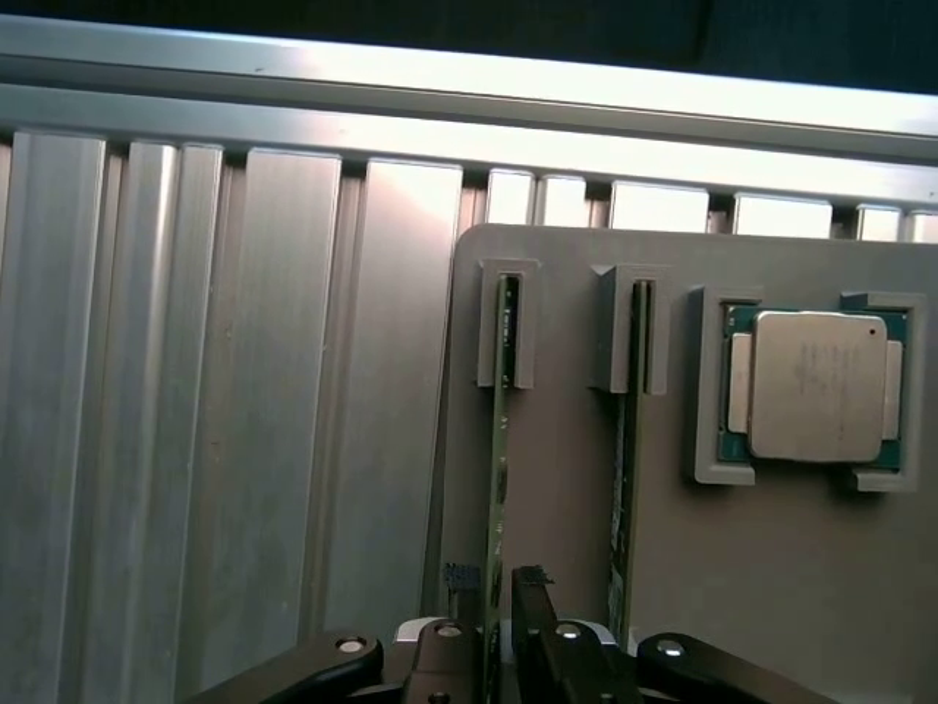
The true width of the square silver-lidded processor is 4 cm.
